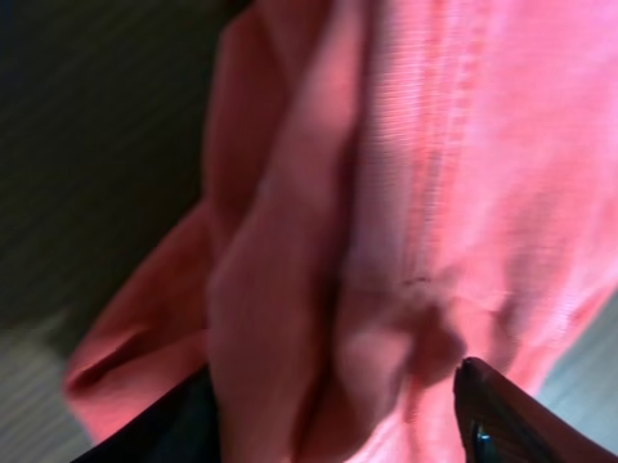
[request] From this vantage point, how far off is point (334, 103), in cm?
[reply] 11.2 cm.
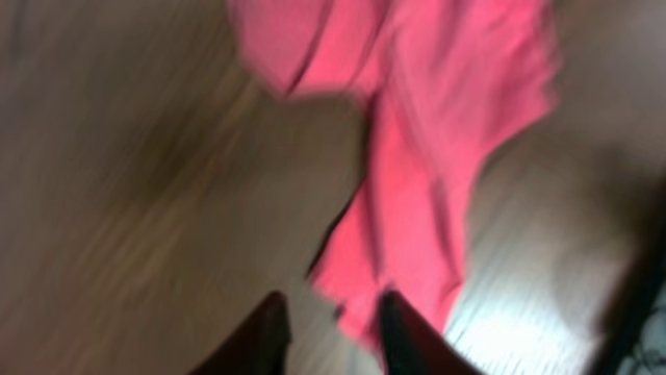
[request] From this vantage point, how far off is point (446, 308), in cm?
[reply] 30.6 cm.
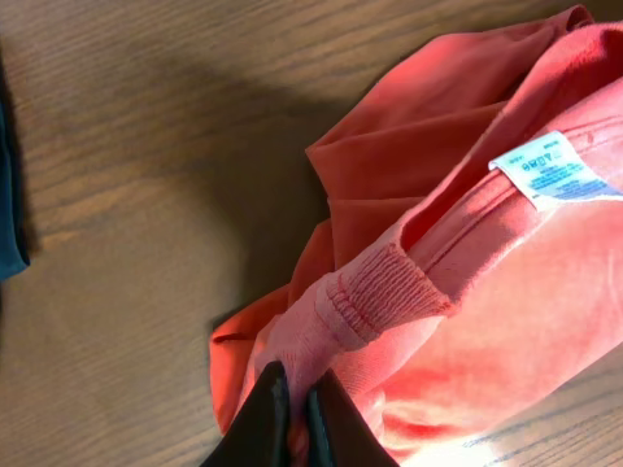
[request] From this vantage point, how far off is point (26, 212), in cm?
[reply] 28.5 cm.
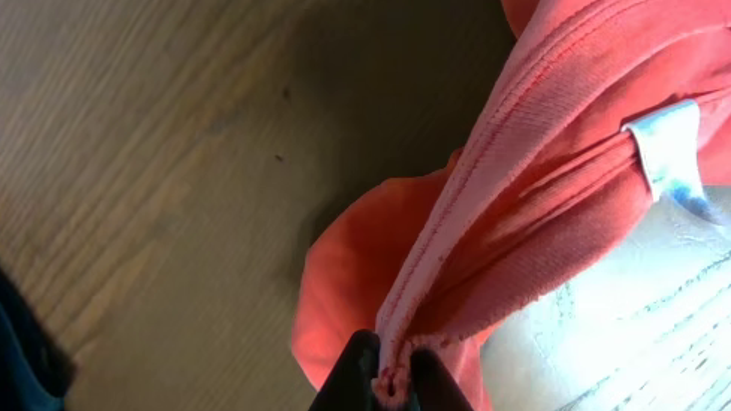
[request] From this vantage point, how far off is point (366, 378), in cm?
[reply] 7.4 cm.
